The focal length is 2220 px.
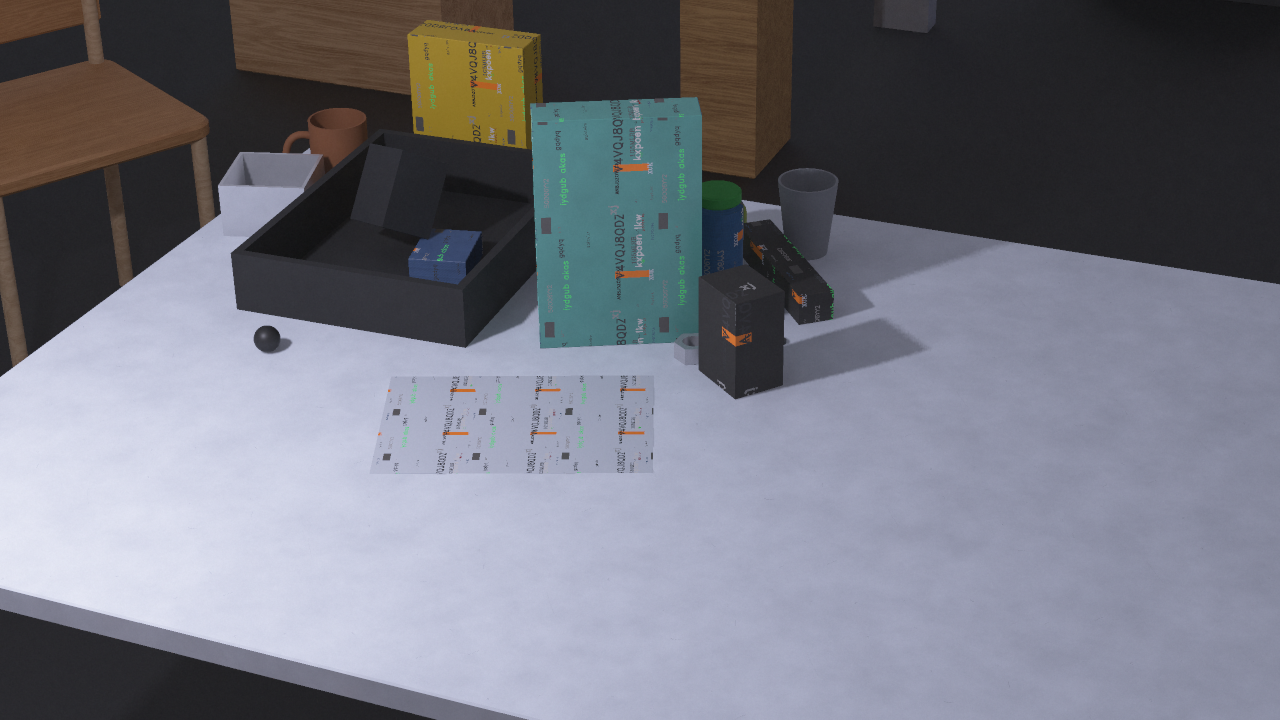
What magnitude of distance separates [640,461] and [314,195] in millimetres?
677

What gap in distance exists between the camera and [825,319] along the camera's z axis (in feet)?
8.599

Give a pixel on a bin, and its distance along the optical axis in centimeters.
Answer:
(264, 188), 280.8 centimeters

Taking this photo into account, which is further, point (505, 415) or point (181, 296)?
point (181, 296)

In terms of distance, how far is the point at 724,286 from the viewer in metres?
2.440

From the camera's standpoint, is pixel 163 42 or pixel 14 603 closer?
pixel 14 603

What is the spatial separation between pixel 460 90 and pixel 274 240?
37.1cm

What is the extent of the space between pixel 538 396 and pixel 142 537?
18.73 inches

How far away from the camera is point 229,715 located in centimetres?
313.7

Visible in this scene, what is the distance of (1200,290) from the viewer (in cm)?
268.0

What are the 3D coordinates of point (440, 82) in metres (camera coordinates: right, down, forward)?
(-0.263, -0.366, 2.935)

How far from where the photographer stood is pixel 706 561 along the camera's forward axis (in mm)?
2179

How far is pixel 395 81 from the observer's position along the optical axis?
518.0 cm

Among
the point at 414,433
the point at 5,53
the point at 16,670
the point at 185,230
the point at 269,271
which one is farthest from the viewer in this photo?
the point at 5,53

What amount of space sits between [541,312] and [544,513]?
1.170 feet

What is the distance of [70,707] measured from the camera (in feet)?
10.360

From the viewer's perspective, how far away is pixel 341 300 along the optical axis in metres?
2.605

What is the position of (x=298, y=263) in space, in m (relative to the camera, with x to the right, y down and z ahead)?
(-0.400, -0.113, 2.603)
